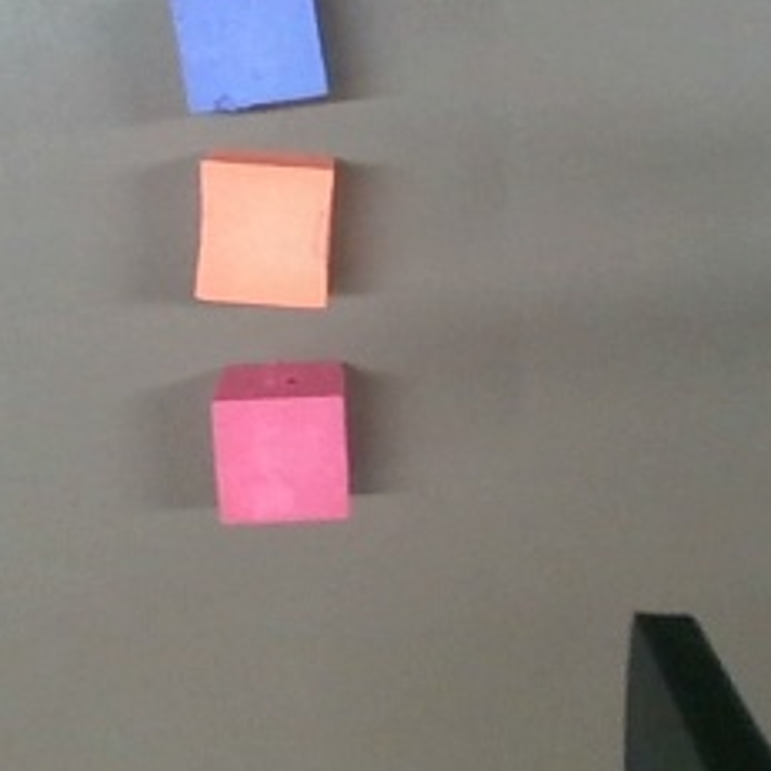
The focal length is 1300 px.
(1) Would a gripper entering from the right border of the photo reach the orange block near (265, 201) sooner than one entering from the left border?
(A) no (B) yes
Solution: A
(2) Suppose a toy car drives from the orange block near (265, 201) straight to the photo's right side. Does it have to cross the middle of the photo?
(A) no (B) yes
Solution: B
(3) If detections are sorted by top-left-origin y in ascending order, which comes first, the blue-purple cube near (241, 25) or the orange block near (265, 201)?
(A) the orange block (B) the blue-purple cube
Solution: B
